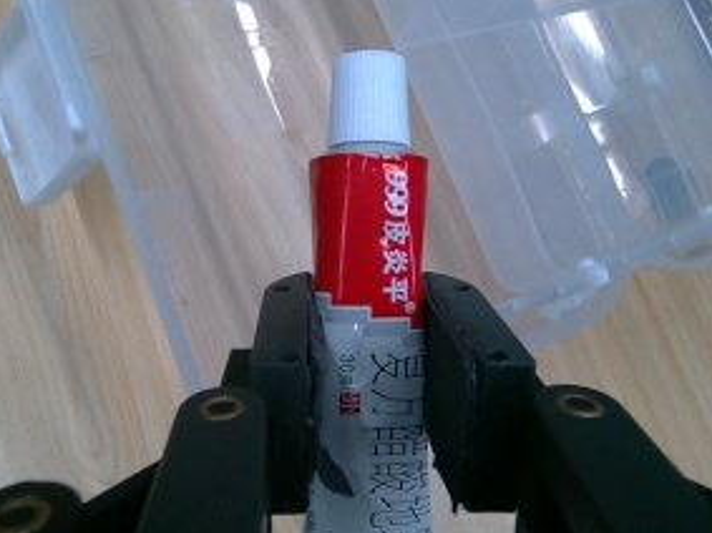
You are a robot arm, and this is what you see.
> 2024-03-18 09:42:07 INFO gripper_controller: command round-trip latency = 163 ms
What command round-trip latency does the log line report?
163 ms
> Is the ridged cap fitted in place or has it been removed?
The cap is fitted in place.
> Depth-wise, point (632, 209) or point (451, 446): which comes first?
point (451, 446)
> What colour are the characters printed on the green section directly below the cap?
White, but the section is red, not green.
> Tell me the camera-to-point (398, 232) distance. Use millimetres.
92 mm
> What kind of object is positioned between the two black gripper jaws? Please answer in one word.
Tube
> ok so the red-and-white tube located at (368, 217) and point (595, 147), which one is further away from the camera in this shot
point (595, 147)
